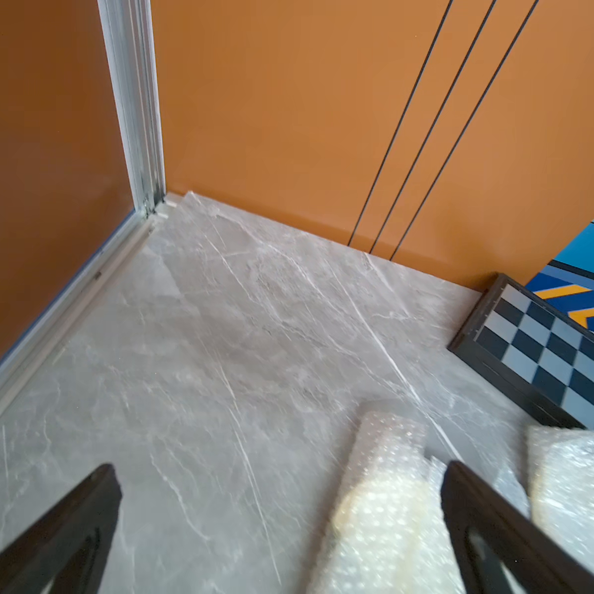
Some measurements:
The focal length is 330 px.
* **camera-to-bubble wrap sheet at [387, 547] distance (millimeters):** 255
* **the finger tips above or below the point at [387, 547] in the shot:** above
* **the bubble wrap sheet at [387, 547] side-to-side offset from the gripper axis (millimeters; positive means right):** +81
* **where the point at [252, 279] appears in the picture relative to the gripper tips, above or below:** above
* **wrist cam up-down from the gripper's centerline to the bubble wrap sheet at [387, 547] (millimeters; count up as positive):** -192
